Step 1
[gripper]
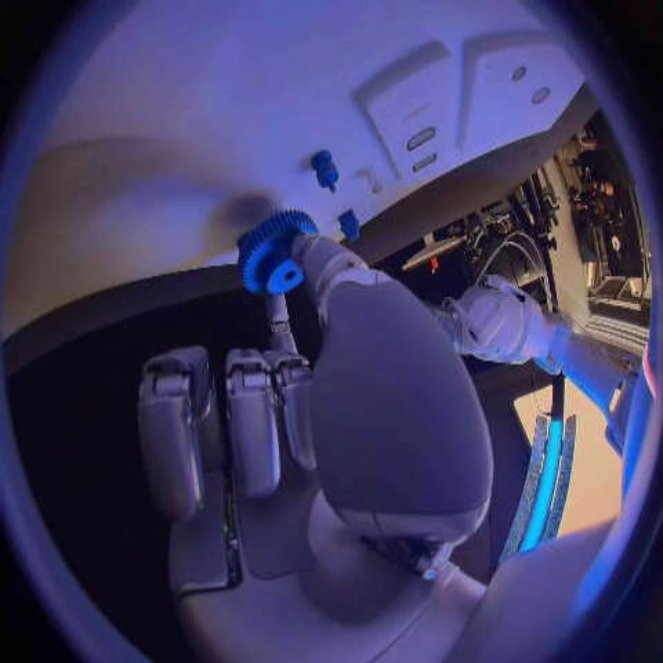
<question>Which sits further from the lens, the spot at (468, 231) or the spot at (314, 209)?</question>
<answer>The spot at (468, 231).</answer>
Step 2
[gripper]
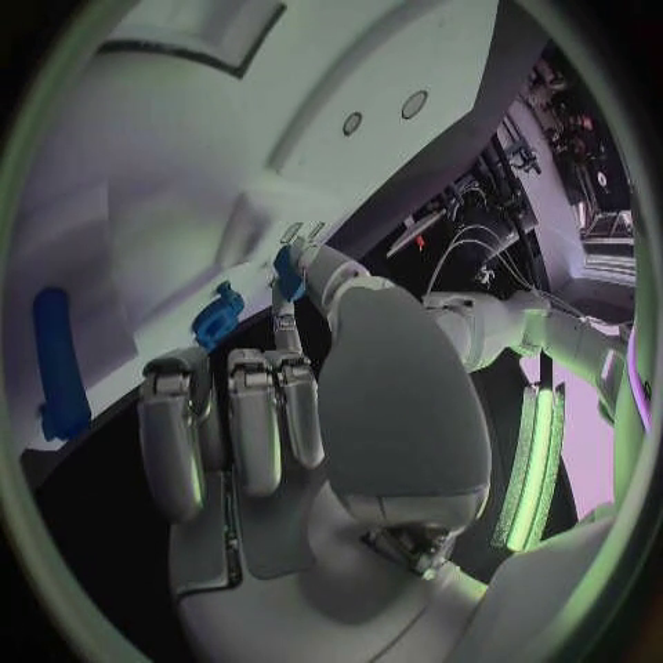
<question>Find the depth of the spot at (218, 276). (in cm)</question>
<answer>13.6 centimetres.</answer>
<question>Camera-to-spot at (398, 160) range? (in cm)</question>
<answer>14.8 centimetres.</answer>
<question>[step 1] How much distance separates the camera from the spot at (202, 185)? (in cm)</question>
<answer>7.5 centimetres.</answer>
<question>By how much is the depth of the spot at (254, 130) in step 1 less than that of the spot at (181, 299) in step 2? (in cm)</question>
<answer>5.2 centimetres.</answer>
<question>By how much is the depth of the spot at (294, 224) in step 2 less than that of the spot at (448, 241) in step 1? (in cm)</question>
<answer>103.1 centimetres.</answer>
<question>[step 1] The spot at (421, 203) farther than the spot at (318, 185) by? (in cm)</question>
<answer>12.0 centimetres.</answer>
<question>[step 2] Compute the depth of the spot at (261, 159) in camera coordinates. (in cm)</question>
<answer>7.3 centimetres.</answer>
